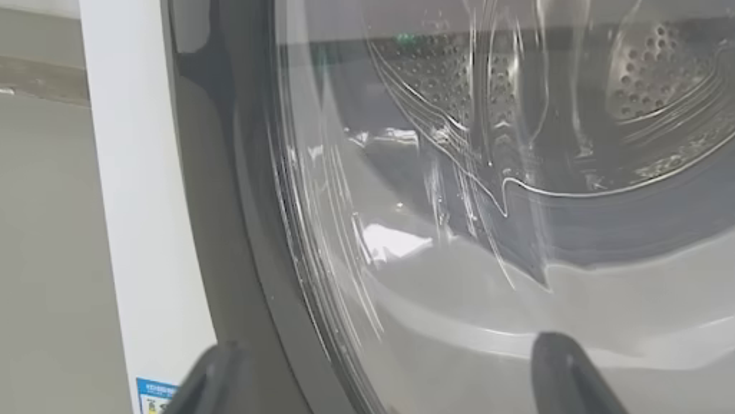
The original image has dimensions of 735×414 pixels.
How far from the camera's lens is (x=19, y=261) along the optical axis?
0.885 metres

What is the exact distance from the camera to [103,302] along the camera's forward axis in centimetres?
82.6

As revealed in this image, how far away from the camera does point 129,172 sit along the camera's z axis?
472 millimetres

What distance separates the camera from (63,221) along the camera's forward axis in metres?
0.970

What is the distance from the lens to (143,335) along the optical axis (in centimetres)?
54.3

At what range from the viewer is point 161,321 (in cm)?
53.2

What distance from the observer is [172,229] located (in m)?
0.487
